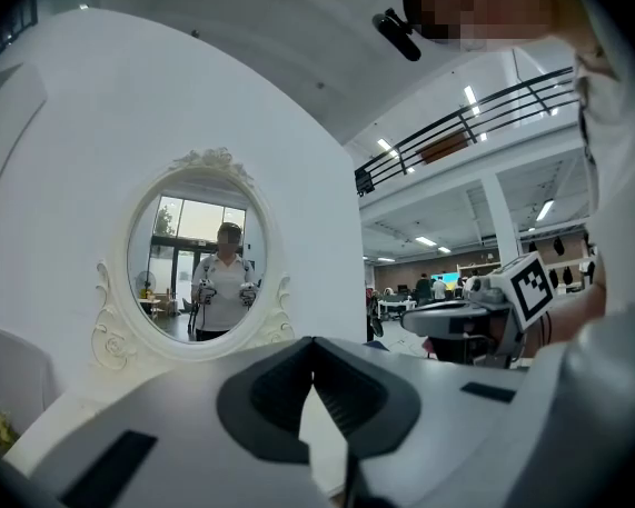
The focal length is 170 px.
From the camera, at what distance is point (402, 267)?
6098 millimetres

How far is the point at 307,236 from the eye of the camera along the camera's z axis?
0.740m

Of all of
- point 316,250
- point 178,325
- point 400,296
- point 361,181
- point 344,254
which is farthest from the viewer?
point 400,296

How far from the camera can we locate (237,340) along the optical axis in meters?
0.477

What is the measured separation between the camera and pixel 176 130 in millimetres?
423

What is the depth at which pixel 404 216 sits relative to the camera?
3.403m

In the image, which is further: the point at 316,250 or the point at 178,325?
the point at 316,250

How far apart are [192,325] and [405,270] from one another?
6.781 metres

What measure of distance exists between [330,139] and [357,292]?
102.1cm

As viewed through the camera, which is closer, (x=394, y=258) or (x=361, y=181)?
(x=361, y=181)

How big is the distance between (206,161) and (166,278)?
413mm

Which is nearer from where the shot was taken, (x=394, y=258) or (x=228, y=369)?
(x=228, y=369)

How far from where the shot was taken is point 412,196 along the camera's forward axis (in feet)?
8.546

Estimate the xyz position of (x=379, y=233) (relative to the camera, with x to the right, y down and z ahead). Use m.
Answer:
(1.658, -0.532, 4.330)

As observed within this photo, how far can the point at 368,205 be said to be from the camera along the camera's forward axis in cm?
328.1

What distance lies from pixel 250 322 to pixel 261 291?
114mm

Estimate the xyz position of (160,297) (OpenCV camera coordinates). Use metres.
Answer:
(-0.471, 0.132, 0.383)

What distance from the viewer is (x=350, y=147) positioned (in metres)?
4.618

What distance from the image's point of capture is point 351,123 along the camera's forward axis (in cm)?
383.6

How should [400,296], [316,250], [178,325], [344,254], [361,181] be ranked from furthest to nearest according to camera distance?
1. [400,296]
2. [361,181]
3. [344,254]
4. [316,250]
5. [178,325]

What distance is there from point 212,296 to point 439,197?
3257 mm

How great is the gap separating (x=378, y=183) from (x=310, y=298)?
359.9cm

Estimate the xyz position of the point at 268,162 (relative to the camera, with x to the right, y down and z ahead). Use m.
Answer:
(-0.208, -0.396, 0.655)
